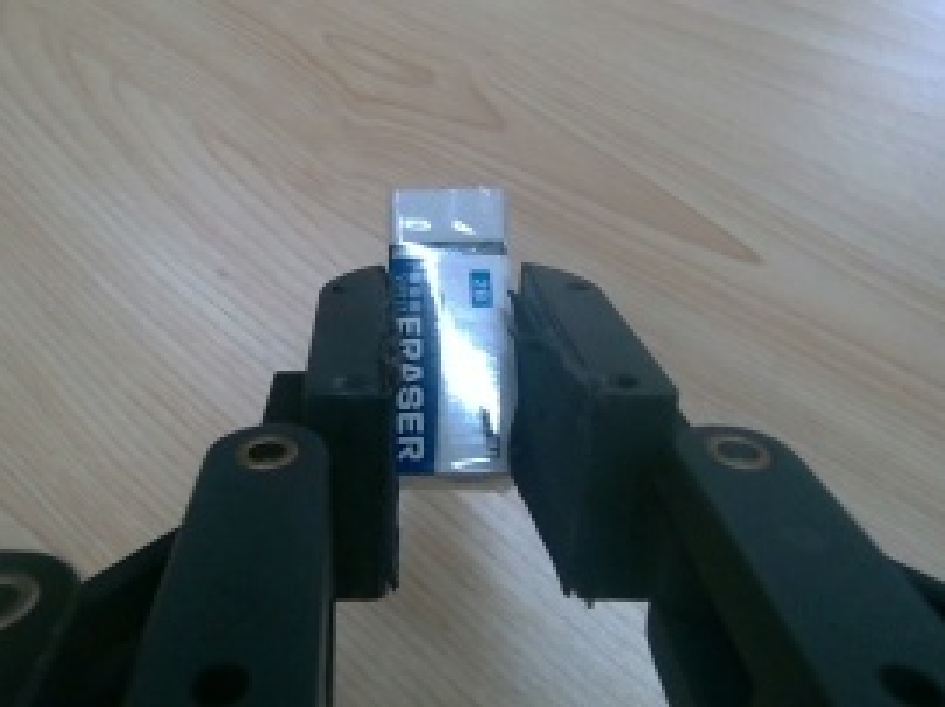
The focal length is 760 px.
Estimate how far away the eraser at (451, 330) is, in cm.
9.5
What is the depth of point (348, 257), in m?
0.186
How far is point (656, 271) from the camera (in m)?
0.181
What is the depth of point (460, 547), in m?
0.152
